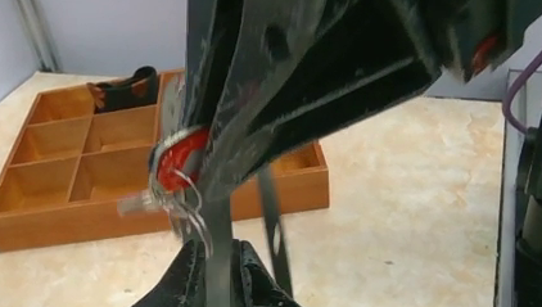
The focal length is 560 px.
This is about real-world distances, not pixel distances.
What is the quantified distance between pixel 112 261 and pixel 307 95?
42.8 centimetres

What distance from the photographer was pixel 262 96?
0.416 ft

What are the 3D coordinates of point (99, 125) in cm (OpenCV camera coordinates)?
(-21.1, -3.5, 66.6)

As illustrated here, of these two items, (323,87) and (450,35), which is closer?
(450,35)

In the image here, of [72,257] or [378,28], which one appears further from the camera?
[72,257]

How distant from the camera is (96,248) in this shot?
542 millimetres

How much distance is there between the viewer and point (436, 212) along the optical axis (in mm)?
541

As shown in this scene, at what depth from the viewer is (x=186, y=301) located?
0.330ft

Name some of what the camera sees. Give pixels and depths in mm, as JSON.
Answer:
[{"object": "red key", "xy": [184, 149], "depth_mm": 154}]

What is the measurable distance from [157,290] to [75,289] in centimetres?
43.8

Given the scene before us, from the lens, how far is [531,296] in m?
0.44

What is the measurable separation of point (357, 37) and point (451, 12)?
0.03 m

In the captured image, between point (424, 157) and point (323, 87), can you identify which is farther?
point (424, 157)

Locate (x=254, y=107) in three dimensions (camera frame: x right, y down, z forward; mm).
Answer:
(-4, -11, 132)

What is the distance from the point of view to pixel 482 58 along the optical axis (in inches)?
5.69

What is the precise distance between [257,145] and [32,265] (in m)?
0.45

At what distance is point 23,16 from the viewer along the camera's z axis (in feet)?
2.94

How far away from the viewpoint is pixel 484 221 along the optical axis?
0.52 meters
